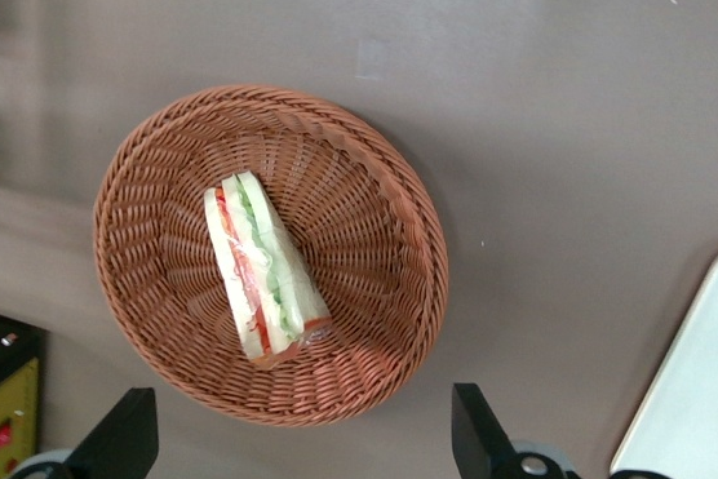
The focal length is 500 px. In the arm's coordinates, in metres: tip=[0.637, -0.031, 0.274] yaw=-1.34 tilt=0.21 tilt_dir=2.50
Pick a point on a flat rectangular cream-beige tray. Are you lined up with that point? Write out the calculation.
Flat rectangular cream-beige tray: pixel (696, 409)
Spot straight below the gripper: (373, 177)
Offset right in the picture: about 0.281 m
Offset up in the picture: about -0.200 m
Picture right, in the arm's axes = (cos(yaw), sin(yaw)) = (cos(-1.34), sin(-1.34)) = (0.229, -0.973)
Picture up, in the arm's axes = (-sin(yaw), cos(yaw)) = (0.973, 0.229)
Move = offset right * picture right + offset up * picture up = 0.281 * (0.229, -0.973) + (-0.200) * (0.973, 0.229) = (-0.130, -0.319) m
New position = tip + move = (0.637, -0.031) + (-0.130, -0.319) = (0.507, -0.350) m
Distance to move = sqrt((-0.130)^2 + (-0.319)^2) = 0.344 m
Lined up (within 0.02 m)? 0.344 >= 0.02, so no
